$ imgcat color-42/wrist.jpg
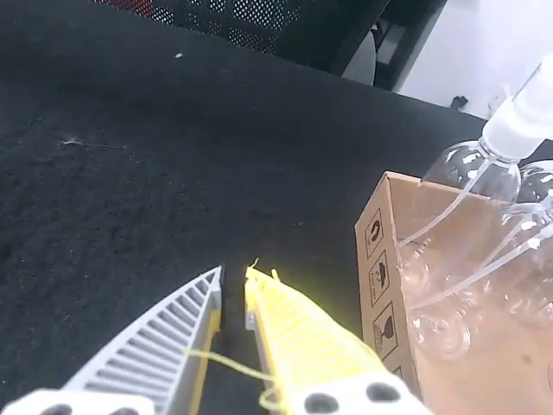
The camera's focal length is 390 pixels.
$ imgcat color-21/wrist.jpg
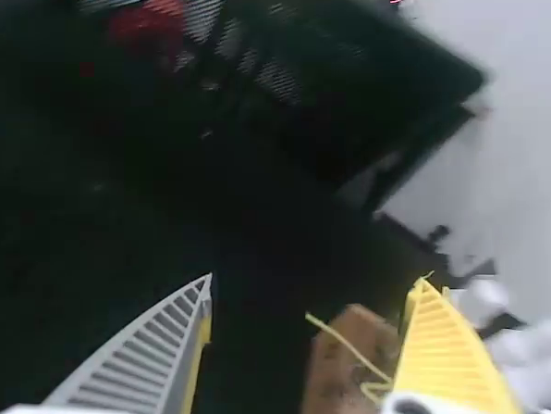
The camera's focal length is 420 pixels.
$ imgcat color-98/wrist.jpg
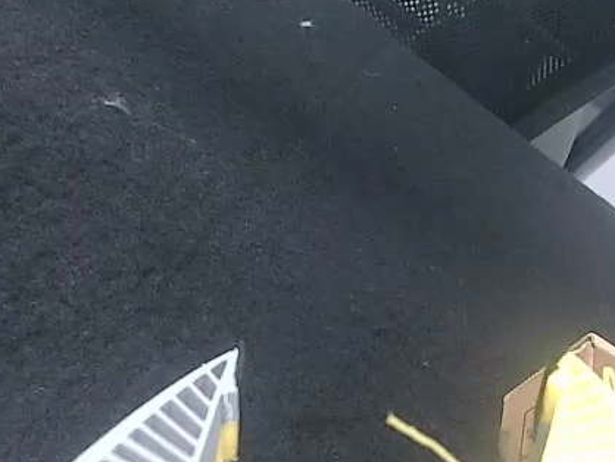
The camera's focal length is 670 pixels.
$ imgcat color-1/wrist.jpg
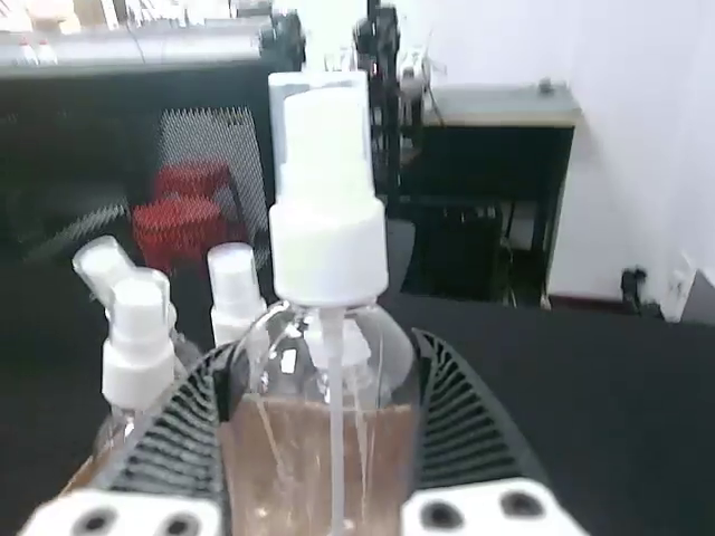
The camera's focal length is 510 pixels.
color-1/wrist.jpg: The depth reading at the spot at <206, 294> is 43cm.
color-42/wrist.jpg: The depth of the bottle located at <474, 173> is 19cm.
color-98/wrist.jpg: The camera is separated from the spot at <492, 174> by 38cm.
